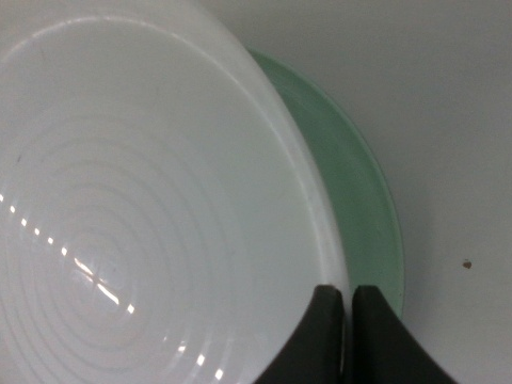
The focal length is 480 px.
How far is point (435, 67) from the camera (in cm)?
18.3
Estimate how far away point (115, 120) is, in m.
0.131
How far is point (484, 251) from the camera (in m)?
0.180
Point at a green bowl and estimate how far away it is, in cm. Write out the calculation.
Position in the image: (342, 155)
Edges: (300, 75), (400, 312)
Apparent size = sqrt((400 - 300)**2 + (312 - 75)**2) = 257 px
Real size ~ 10.2 cm
Distance = focal length * real size / apparent size = 480 * 10.2 / 257 = 19.1 cm
